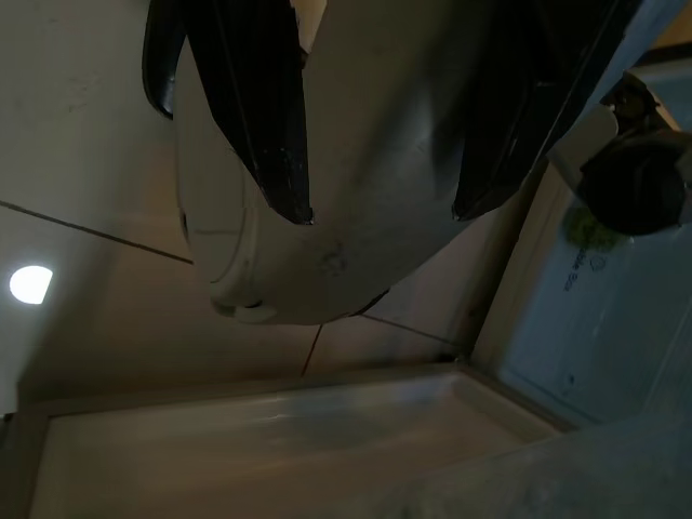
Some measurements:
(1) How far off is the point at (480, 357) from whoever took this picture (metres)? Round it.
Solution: 0.69 metres
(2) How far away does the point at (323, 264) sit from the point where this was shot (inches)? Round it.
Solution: 5 inches
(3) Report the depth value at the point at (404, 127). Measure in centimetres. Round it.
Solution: 9 centimetres
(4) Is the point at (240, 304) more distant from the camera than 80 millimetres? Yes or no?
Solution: Yes
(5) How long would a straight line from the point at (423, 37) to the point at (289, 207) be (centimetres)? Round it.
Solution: 4 centimetres
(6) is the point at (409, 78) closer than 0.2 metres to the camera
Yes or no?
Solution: Yes
